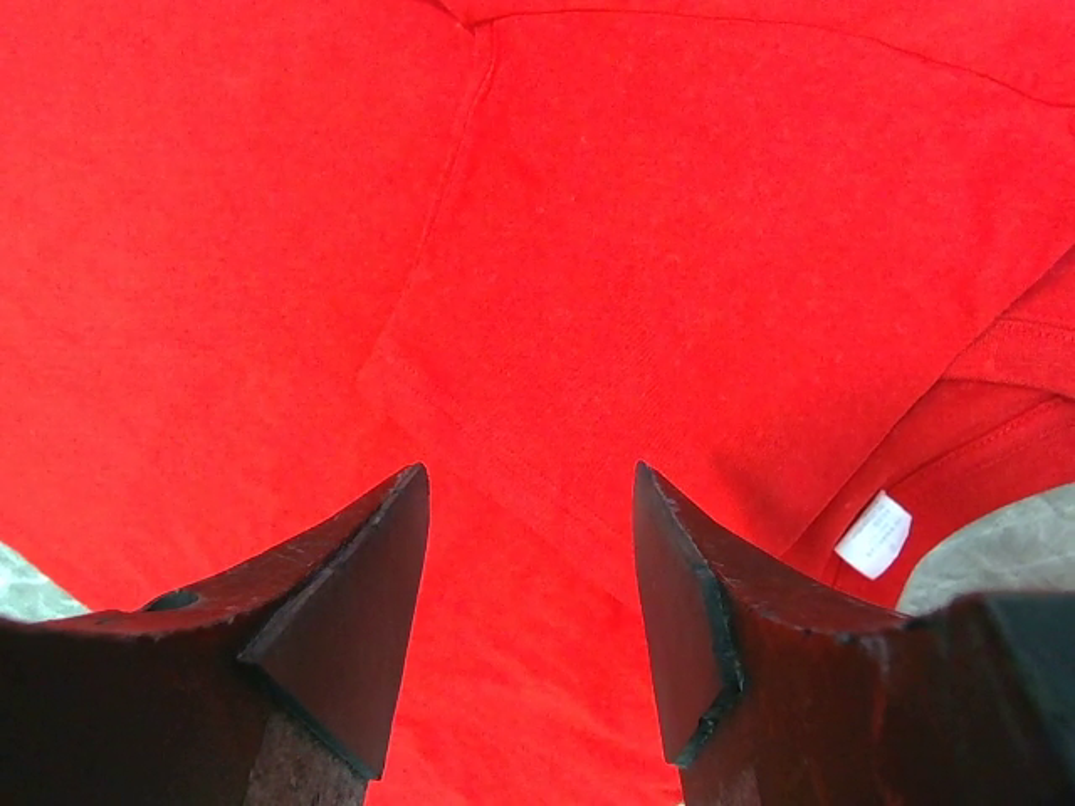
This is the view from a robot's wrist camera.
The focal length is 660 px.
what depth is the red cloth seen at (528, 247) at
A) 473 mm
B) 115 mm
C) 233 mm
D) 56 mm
C) 233 mm
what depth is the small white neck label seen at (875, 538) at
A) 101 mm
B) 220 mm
B) 220 mm
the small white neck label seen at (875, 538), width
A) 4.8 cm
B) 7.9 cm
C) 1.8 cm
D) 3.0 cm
C) 1.8 cm
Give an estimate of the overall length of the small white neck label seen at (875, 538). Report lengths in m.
0.025 m
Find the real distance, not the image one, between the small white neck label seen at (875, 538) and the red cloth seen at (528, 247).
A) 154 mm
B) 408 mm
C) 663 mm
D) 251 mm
A) 154 mm
